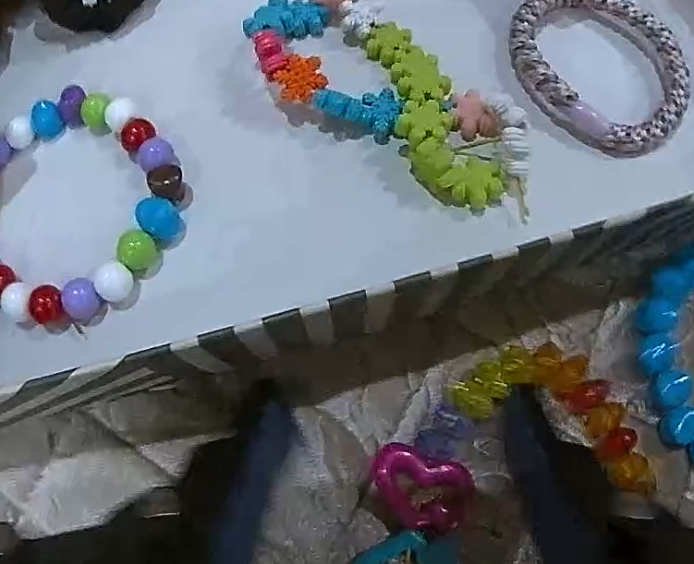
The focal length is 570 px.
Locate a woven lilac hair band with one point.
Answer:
(600, 71)

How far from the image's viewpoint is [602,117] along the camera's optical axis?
0.444 ft

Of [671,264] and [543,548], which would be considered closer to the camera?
[543,548]

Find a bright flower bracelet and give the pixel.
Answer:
[392, 94]

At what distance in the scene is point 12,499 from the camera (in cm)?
11.5

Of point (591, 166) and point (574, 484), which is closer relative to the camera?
point (574, 484)

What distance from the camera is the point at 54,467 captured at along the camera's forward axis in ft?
0.385

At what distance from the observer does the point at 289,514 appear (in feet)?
0.371

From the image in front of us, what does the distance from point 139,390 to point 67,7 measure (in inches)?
4.64

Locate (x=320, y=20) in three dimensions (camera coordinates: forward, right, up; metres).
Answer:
(0.148, -0.008, 0.073)

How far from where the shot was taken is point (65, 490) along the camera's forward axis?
116 millimetres

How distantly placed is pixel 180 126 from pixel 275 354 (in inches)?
2.76

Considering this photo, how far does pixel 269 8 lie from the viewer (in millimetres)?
141

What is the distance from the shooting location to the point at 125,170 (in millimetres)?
139

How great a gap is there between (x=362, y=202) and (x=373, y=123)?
0.066 ft

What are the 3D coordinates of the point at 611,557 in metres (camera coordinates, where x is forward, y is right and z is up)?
(0.068, 0.036, -0.039)

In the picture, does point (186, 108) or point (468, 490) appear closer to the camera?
point (468, 490)

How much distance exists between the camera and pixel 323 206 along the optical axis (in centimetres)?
13.5

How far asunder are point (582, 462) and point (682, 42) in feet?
0.477

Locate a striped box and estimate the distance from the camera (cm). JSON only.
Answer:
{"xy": [309, 320], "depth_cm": 9.5}
